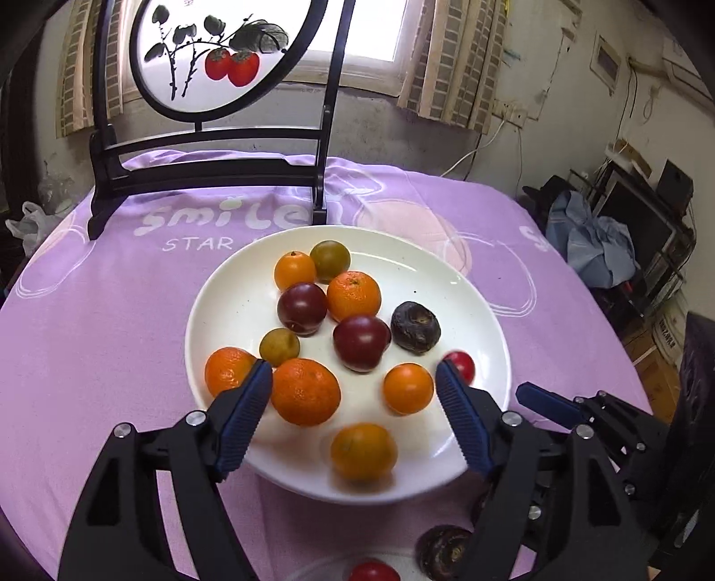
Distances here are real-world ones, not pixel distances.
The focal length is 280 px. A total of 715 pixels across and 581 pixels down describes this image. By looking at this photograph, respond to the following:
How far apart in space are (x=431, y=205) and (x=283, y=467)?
0.401 metres

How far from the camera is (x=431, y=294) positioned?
275mm

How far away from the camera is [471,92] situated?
2.119 feet

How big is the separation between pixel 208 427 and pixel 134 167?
1.813ft

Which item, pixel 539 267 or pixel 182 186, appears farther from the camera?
pixel 539 267

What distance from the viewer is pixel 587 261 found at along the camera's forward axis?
69.6 cm

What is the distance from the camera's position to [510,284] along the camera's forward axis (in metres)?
0.315

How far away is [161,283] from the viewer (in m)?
0.224

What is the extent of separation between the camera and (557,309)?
30.0cm

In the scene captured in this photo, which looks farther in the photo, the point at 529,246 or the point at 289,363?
the point at 529,246

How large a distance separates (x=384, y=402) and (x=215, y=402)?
0.134 metres

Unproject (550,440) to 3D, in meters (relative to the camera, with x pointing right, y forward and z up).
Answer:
(0.065, 0.063, -0.048)

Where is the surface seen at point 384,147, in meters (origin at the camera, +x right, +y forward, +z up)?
(0.117, 0.925, 0.551)

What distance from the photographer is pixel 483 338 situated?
228mm

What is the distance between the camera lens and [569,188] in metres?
0.795

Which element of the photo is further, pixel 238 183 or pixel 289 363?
pixel 238 183

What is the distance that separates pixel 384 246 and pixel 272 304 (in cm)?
13.3

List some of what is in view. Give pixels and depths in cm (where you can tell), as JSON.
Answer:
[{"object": "dark wrinkled passion fruit", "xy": [416, 327], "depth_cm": 21.3}, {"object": "white plate", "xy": [233, 309], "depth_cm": 21.2}, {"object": "mandarin", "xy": [305, 391], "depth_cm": 14.9}, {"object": "red cherry tomato", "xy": [460, 364]}, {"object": "small orange fruit", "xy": [408, 388], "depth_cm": 16.6}]
